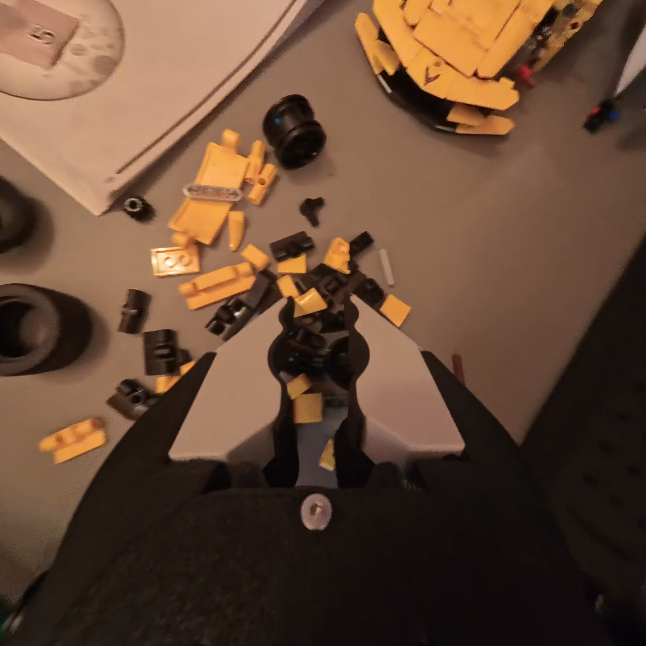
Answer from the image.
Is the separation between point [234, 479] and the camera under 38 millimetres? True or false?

false

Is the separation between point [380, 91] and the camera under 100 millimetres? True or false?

false

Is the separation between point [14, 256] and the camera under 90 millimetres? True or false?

false

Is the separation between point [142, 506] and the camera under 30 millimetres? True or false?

false

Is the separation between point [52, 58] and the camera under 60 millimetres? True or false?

false

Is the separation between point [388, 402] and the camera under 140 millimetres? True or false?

true

